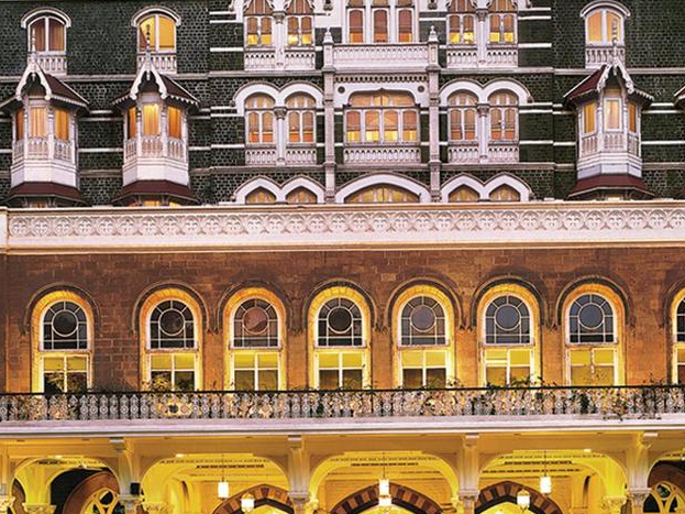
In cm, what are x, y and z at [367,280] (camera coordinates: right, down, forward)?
(65, 59, 4953)

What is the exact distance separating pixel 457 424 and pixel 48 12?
918 inches

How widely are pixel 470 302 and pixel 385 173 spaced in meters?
11.5

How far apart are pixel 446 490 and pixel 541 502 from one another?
8.34ft

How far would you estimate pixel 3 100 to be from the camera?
61.6 metres

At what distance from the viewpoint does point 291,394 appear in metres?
46.8

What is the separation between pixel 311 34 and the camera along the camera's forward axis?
200 ft

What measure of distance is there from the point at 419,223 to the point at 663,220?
6262mm

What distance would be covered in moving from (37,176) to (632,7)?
1966cm

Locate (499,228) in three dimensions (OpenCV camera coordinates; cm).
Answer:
(404, -73, 4955)

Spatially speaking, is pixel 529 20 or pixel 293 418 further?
pixel 529 20

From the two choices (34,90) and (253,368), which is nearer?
(253,368)

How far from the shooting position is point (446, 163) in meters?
60.3

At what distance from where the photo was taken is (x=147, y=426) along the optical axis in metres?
46.6

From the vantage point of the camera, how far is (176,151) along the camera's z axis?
197ft

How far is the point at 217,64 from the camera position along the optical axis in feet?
200

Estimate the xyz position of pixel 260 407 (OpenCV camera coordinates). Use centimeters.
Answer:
(-199, 363, 4671)

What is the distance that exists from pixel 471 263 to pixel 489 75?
1263cm

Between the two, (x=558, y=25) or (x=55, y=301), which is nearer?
(x=55, y=301)

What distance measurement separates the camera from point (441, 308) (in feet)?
163

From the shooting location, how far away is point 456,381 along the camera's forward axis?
4887 cm
